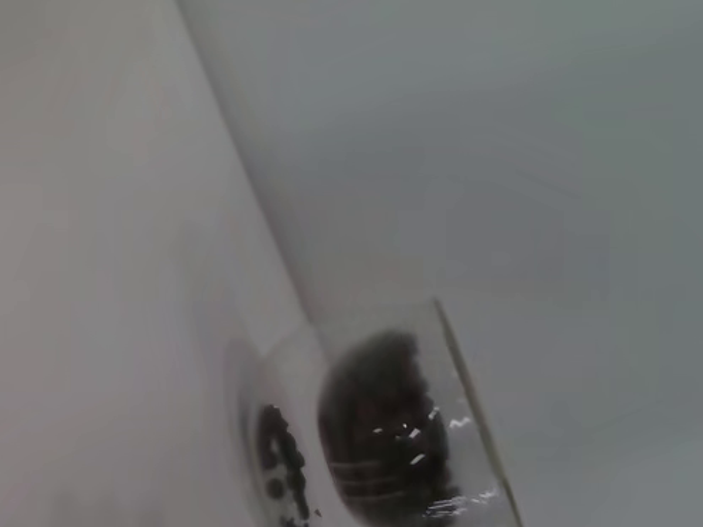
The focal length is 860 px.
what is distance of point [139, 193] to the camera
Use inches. 10.9 in
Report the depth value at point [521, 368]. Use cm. 58.4 cm
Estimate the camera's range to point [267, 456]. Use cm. 28.9 cm
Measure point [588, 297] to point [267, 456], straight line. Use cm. 33.9 cm
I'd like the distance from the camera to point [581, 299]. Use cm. 57.2 cm
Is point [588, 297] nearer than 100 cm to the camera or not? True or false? true
